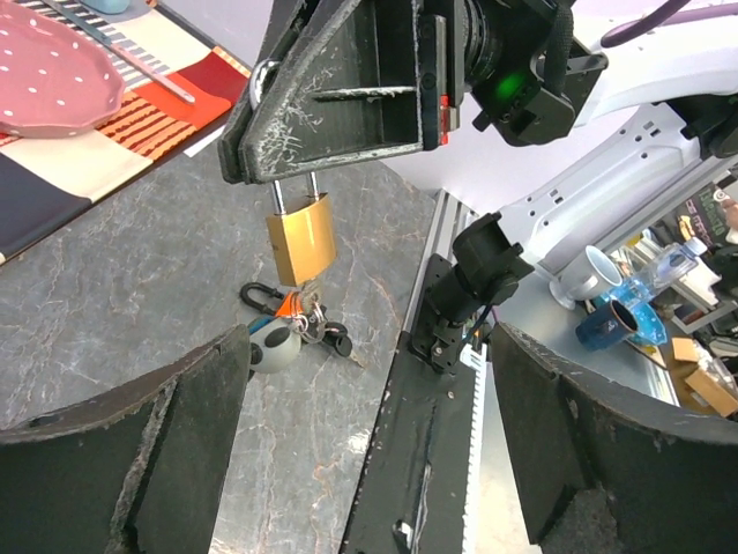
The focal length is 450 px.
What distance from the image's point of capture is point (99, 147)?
18.26 inches

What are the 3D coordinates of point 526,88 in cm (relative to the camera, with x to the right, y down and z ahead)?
(9.3, -11.1, 26.5)

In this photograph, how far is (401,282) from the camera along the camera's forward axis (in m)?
0.605

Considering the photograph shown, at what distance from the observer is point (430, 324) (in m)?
0.566

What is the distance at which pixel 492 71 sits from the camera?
27.1 centimetres

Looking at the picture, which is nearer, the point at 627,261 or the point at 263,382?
the point at 263,382

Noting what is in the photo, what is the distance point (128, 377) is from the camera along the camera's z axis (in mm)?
347

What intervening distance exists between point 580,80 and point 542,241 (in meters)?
0.224

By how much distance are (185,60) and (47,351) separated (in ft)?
1.543

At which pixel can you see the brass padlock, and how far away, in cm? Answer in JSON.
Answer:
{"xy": [303, 237], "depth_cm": 15.8}

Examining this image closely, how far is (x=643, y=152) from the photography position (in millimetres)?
426

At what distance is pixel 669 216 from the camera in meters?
1.427

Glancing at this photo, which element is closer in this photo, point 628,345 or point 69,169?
point 69,169

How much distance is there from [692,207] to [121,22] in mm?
1546

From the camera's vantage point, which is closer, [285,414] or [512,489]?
[285,414]

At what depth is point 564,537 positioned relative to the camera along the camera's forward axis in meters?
0.091

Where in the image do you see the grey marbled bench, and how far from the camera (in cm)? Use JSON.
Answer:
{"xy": [138, 301], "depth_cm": 38.9}

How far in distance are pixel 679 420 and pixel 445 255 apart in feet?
2.104

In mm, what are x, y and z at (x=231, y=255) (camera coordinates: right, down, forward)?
(-144, -23, 476)
